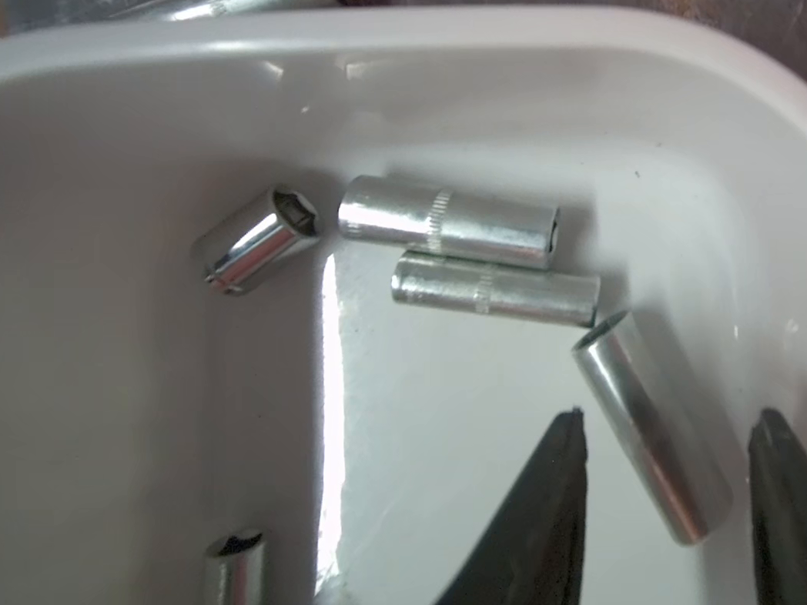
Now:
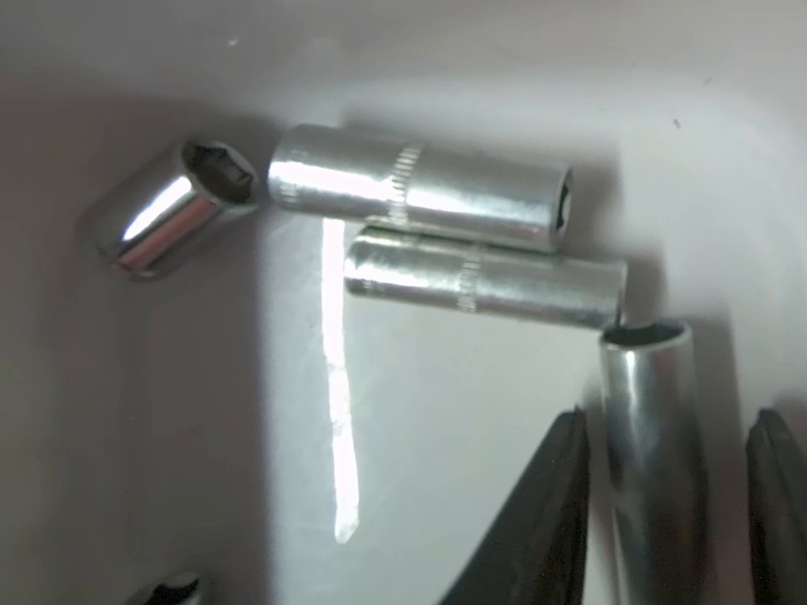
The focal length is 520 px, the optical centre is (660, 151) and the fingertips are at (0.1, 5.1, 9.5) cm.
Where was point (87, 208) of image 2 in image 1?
[198, 238]
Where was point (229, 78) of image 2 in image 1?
[303, 143]
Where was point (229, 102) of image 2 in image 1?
[302, 160]
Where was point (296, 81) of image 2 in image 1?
[353, 144]
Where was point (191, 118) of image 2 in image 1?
[272, 171]
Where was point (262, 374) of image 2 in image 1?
[319, 366]
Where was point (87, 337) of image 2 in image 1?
[186, 339]
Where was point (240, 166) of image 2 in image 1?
[305, 208]
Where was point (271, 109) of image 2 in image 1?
[331, 164]
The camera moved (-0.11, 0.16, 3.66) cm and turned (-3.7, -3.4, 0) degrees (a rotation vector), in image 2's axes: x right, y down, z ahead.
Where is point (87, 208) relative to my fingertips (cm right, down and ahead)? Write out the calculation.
Match in image 1: (198, 238)
Lens distortion: small
Corrected for the turn = (198, 238) rotated by (3.7, 3.4, 0) degrees = (254, 200)
Parallax in x = 254 - 87 = 167 px
Pixels from centre = 254 - 660 = -406 px
Depth = (focal length · move right - pixels from centre · move ahead) / parallax = (520 · (-0.11) - (-406) · 3.66) / 167 = (-57.2 - (-1485.96)) / 167 = 1428.76 / 167 = 8.6 cm
Right of the camera = (x - centre x) · depth / focal length = (87 - 660) · 8.6 / 520 = -9.5 cm
Down from the camera = (y - centre y) · depth / focal length = (208 - 151) · 8.6 / 520 = 0.9 cm
From the fingertips = (right, down, depth) - fingertips = (-9.5, 0.9, 8.6) - (0.1, 5.1, 9.5) = (-9.6, -4.2, -0.9) cm
Between the fingers? no
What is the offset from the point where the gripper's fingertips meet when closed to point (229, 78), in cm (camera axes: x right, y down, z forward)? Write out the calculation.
Match in image 1: (303, 143)
Lens distortion: small
Corrected for the turn = (303, 143) rotated by (3.7, 3.4, 0) degrees = (346, 110)
Parallax in x = 346 - 229 = 117 px
Pixels from centre = 346 - 660 = -314 px
Depth = (focal length · move right - pixels from centre · move ahead) / parallax = (520 · (-0.11) - (-314) · 3.66) / 117 = (-57.2 - (-1149.24)) / 117 = 1092.04 / 117 = 9.3 cm
Right of the camera = (x - centre x) · depth / focal length = (229 - 660) · 9.3 / 520 = -7.7 cm
Down from the camera = (y - centre y) · depth / focal length = (78 - 151) · 9.3 / 520 = -1.3 cm
From the fingertips = (right, down, depth) - fingertips = (-7.7, -1.3, 9.3) - (0.1, 5.1, 9.5) = (-7.8, -6.4, -0.2) cm
Between the fingers? no
